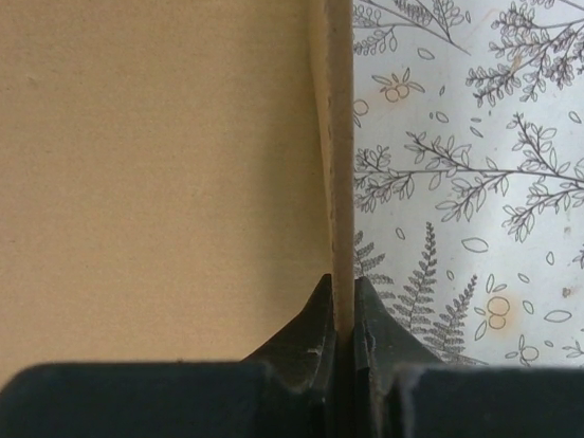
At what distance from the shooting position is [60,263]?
6.71 inches

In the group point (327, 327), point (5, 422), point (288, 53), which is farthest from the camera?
point (288, 53)

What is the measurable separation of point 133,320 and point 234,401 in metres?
0.15

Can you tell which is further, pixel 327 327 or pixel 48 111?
pixel 48 111

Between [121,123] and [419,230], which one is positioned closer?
[121,123]

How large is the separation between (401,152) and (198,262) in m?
0.08

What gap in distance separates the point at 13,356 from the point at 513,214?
0.654 feet

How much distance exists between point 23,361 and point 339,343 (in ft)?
0.49

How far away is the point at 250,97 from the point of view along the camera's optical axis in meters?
0.14

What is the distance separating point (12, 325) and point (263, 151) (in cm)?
11.7

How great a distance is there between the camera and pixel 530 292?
171 mm

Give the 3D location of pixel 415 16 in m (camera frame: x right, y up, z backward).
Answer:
(0.045, 0.074, -0.164)

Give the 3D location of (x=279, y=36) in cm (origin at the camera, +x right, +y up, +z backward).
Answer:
(-0.3, 5.4, -13.8)

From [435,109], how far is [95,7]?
0.12 m

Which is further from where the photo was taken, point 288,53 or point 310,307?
point 288,53

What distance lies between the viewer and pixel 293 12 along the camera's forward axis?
13.5 cm

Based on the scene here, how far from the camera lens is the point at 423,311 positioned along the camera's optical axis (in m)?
0.18

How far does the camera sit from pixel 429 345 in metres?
0.18

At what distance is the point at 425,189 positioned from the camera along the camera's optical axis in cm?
17.1

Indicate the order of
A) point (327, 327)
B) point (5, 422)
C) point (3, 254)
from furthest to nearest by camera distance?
point (3, 254)
point (327, 327)
point (5, 422)

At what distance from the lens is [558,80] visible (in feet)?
0.52

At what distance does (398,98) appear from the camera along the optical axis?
6.62 inches

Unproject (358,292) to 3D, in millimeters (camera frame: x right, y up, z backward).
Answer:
(18, -20, -122)
